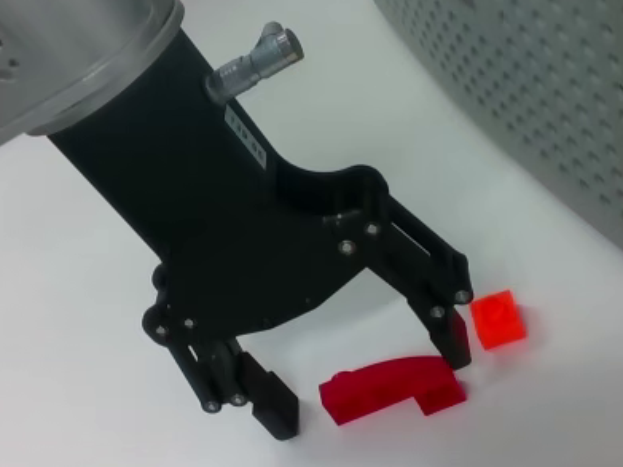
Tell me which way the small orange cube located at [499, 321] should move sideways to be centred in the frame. left
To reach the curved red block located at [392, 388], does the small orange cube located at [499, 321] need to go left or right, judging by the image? left
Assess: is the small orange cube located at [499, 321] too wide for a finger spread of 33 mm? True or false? false
